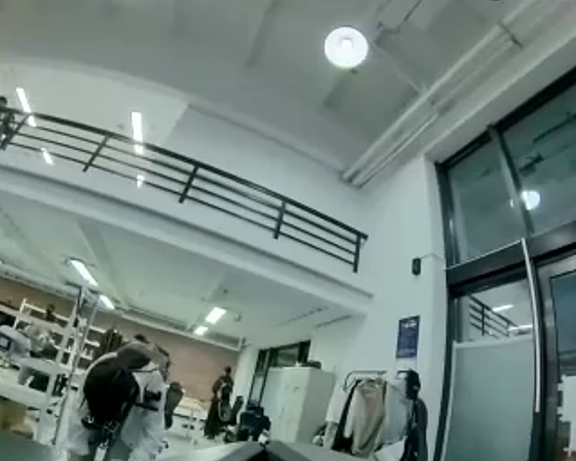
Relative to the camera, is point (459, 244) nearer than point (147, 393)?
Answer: No.
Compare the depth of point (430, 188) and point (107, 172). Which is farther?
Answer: Point (430, 188).
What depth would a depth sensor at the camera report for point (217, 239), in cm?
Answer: 318 centimetres.
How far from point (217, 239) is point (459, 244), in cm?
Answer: 299 centimetres.
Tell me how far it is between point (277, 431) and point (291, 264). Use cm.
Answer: 254 centimetres.
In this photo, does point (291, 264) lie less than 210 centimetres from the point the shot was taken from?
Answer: No.
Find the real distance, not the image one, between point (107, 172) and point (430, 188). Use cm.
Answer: 421 centimetres.
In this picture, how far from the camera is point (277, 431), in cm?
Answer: 334 centimetres.
